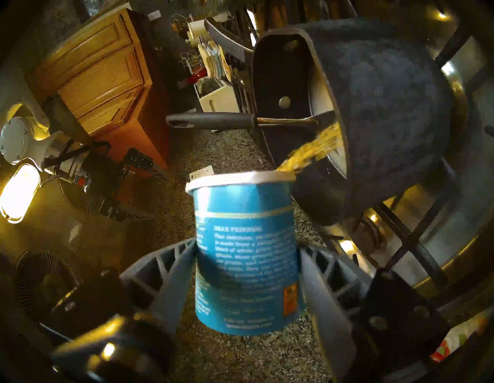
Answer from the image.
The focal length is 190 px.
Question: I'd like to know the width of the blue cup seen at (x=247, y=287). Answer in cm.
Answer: 5.2

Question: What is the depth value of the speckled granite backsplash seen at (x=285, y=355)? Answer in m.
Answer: 0.351

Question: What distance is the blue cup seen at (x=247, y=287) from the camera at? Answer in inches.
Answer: 3.4

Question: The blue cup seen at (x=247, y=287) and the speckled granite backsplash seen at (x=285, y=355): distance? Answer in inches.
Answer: 16.2

